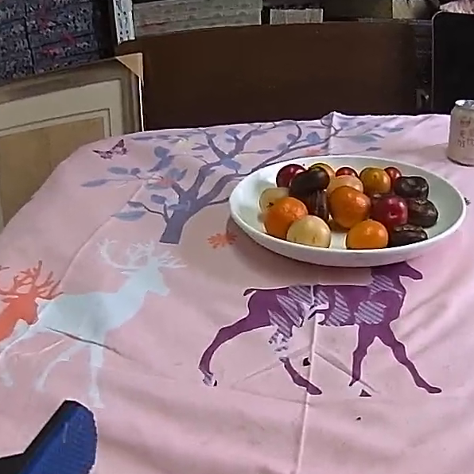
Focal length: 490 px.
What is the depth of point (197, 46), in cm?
132.9
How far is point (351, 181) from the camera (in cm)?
56.2
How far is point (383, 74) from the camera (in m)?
1.378
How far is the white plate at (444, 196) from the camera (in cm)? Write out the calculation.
True size ≈ 25.4 cm
Edges: (231, 211), (465, 211)
Size in the image = 465 − 231 = 234 px
Distance = focal length × true size / size in the image = 490 × 25.4 / 234 = 53.2 cm
